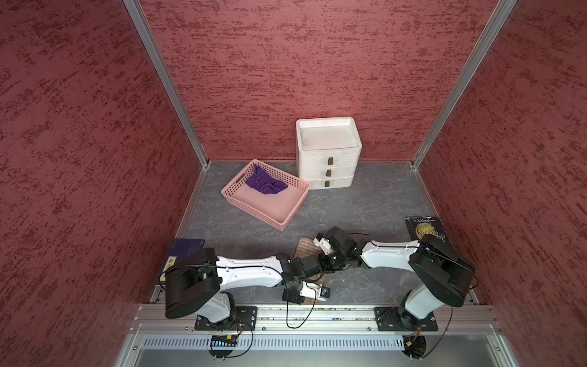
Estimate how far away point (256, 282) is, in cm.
52.5
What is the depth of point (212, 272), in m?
0.46
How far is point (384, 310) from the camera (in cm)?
76.5
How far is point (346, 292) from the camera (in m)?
0.81
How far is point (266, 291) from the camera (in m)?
0.81
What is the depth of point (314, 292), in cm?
69.1
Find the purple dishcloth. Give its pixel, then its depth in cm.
(261, 181), 110.0 cm
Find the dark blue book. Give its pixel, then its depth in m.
(191, 247), 0.910 m
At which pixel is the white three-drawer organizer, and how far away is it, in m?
(326, 163), 0.977 m
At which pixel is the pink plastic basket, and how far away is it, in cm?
(277, 209), 103.9 cm
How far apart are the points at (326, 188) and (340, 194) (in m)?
0.07
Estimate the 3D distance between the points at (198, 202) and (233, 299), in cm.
54.3
